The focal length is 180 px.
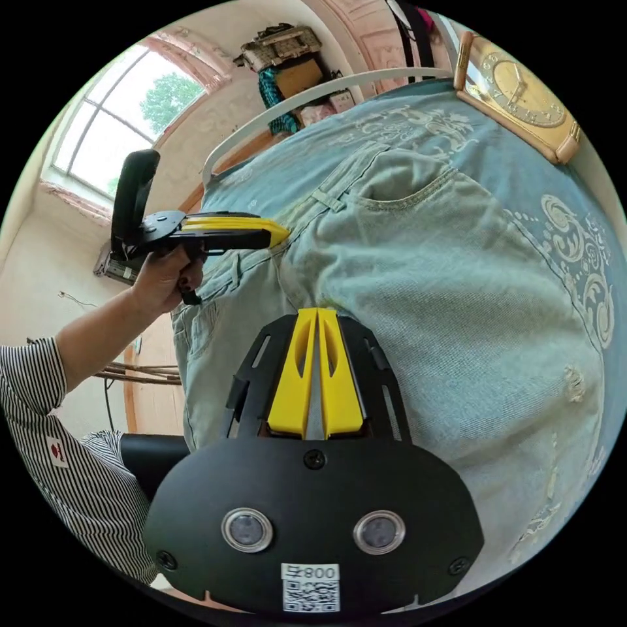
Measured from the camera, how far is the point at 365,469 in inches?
1.66

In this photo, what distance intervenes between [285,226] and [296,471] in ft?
0.839

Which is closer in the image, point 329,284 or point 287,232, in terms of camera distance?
point 329,284

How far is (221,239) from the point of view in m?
0.161

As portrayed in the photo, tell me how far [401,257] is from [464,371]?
0.374 ft

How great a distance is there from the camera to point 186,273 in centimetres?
17.9

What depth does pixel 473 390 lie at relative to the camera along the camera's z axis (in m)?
0.109

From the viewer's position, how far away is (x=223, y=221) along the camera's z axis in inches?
6.74

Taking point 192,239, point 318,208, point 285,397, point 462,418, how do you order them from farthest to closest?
point 318,208
point 192,239
point 462,418
point 285,397

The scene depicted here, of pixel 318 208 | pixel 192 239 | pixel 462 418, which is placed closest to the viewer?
pixel 462 418

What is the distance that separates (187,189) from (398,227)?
312.1 cm

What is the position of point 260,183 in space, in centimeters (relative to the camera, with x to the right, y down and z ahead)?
(-11.8, -29.2, 31.8)

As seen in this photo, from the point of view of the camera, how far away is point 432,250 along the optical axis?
0.465 feet

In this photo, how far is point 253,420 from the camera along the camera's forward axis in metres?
0.059

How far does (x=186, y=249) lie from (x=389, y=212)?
216 mm

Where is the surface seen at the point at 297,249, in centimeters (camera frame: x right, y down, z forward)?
(-2.1, -8.0, 20.0)

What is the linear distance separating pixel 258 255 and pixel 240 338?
0.114 metres

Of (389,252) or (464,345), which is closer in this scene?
(464,345)

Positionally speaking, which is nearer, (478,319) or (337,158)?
(478,319)

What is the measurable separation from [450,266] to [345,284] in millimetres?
99

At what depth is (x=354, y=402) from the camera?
0.067 meters

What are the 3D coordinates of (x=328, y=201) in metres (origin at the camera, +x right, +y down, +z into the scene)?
(0.016, -0.149, 0.203)

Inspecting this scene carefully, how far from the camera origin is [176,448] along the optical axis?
0.243 metres
